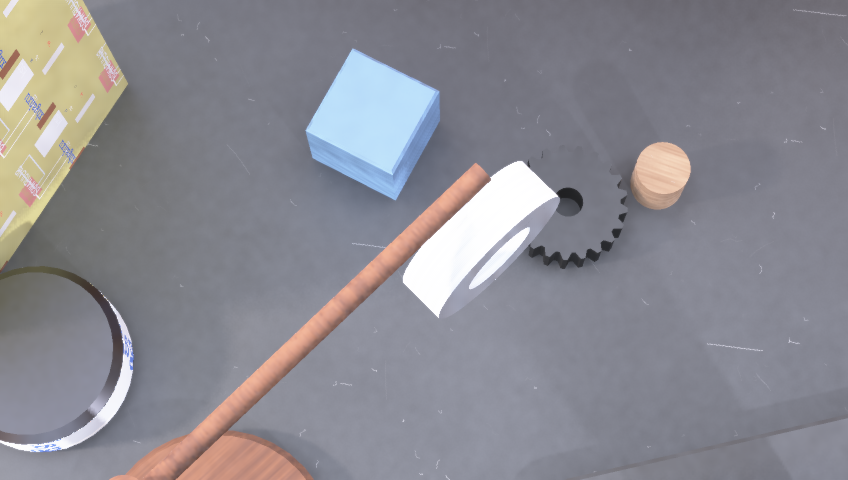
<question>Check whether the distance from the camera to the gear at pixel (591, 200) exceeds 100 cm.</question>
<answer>No</answer>
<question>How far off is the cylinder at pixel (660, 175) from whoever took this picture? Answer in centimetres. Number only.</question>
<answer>81.2</answer>
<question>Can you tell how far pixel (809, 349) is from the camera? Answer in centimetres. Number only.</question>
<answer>81.9</answer>
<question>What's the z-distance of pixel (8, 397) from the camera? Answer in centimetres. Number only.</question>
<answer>78.3</answer>
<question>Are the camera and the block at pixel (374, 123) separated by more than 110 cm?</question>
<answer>No</answer>
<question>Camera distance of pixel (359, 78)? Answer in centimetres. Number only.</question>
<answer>80.7</answer>
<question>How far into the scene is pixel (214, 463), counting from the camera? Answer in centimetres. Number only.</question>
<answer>79.5</answer>
